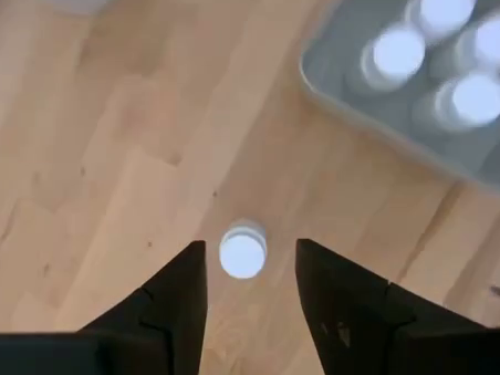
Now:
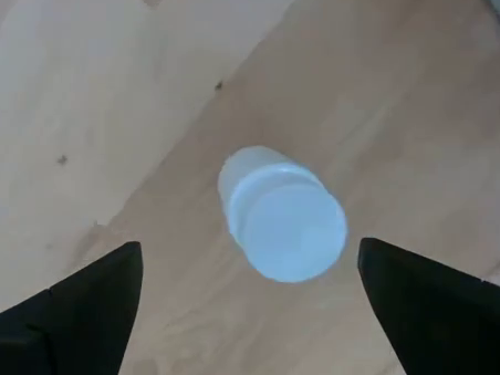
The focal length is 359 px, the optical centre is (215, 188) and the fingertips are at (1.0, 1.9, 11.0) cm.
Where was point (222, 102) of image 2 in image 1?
[219, 200]
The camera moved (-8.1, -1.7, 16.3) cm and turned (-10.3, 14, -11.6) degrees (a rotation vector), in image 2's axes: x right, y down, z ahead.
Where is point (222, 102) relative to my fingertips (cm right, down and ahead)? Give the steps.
Match in image 1: (219, 200)
Lens distortion: small
Corrected for the turn = (219, 200) rotated by (10.3, -14, 11.6) degrees = (134, 126)
Disparity in x = 134 - 222 = -88 px
Pixels from centre = 134 - 215 = -81 px
Depth = (focal length * move right - pixels from centre * move ahead) / disparity = (359 * (-8.1) - (-81) * 16.3) / (-88) = (-2907.9 - (-1320.3)) / (-88) = -1587.6 / (-88) = 18.0 cm
Right of the camera = (x - centre x) * depth / focal length = (222 - 215) * 18.0 / 359 = 0.4 cm
Down from the camera = (y - centre y) * depth / focal length = (102 - 188) * 18.0 / 359 = -4.3 cm
From the fingertips = (right, down, depth) - fingertips = (0.4, -4.3, 18.0) - (1.0, 1.9, 11.0) = (-0.6, -6.2, 7.0) cm
Is that point where the fingertips would close? no
